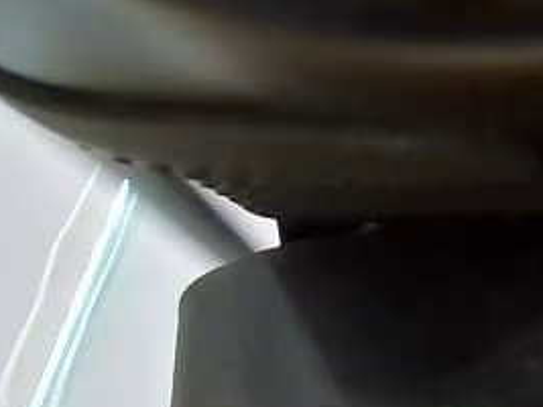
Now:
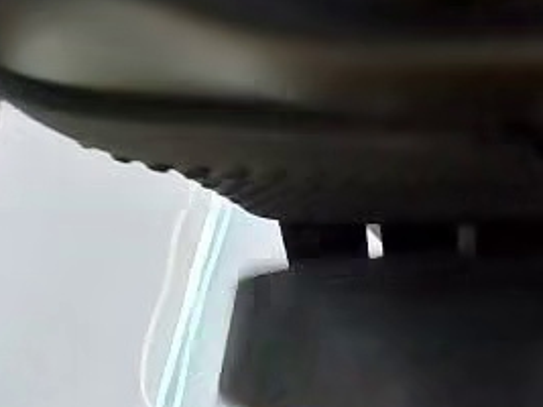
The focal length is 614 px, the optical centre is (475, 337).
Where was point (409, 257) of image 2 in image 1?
moved
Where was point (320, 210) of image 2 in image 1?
on the gripper
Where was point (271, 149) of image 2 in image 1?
on the gripper
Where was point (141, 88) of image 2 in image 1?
on the gripper
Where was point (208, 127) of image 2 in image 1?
on the gripper
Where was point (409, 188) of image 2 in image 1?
on the gripper
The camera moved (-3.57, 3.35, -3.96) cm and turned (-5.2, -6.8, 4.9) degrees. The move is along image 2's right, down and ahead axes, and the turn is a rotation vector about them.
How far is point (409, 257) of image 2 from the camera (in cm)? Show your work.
Match in image 1: it moved, so can't triangulate
Depth ≈ 7.8 cm
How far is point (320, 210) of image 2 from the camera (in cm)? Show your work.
Match in image 1: it moves with the camera, so can't triangulate
Depth ≈ 8.0 cm
